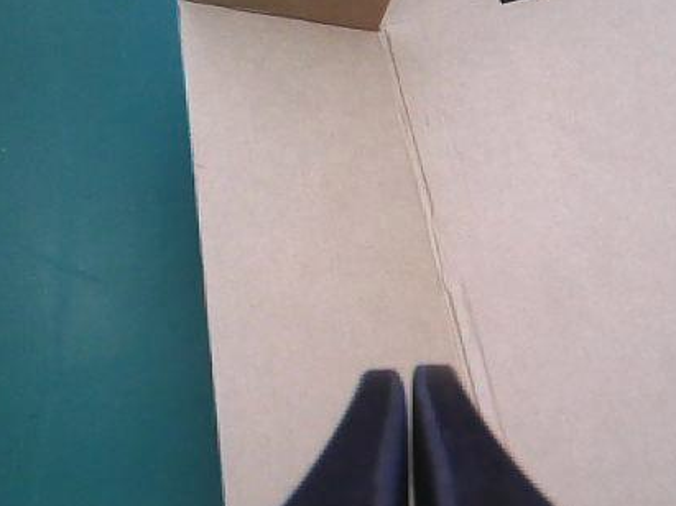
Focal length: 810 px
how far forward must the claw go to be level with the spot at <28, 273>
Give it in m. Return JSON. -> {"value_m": 0.239}
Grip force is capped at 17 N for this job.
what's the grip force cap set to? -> 17 N
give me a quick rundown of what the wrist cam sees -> Looking down at a pale cardboard piece with a long fold running down it, probably part of an open box. A plain teal surface fills the left side, and a browner cardboard section shows at the top. Two dark gripper fingers come in from the bottom edge.
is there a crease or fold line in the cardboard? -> yes, a long one
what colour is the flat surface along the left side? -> teal green
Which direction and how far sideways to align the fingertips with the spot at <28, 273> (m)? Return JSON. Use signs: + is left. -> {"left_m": 0.167}
